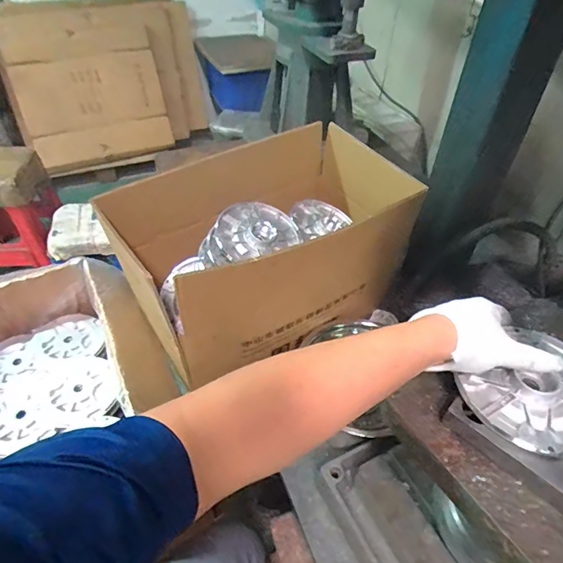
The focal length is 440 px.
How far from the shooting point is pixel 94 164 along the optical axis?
2340mm

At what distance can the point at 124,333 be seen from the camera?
31.82 inches

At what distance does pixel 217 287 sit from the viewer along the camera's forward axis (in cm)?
60.8

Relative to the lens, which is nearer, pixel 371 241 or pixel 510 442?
pixel 510 442

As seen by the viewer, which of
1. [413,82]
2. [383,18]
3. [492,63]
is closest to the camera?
[492,63]

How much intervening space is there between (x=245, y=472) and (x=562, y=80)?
1150 mm

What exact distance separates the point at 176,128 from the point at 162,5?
2.000 feet

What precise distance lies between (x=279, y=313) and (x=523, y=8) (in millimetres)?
557

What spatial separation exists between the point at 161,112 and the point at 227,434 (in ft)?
7.91

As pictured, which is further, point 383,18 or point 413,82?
point 413,82

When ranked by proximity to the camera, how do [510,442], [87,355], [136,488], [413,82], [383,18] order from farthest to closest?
1. [413,82]
2. [383,18]
3. [87,355]
4. [510,442]
5. [136,488]

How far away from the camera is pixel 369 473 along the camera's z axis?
0.61m

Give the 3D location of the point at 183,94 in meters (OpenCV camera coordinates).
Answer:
(-0.553, -1.056, 2.478)

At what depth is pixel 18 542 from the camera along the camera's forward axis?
0.22 metres

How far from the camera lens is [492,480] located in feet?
1.24

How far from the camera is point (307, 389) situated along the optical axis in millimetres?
337

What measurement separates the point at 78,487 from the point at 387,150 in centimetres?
138.9

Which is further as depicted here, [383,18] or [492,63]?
[383,18]

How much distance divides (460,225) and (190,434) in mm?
689

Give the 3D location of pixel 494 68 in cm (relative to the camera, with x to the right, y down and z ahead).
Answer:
(33.1, -33.1, 68.3)

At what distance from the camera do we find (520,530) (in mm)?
351

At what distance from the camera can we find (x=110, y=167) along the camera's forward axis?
2.40m

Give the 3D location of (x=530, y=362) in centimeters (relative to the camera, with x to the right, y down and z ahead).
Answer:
(22.6, 7.4, 40.0)
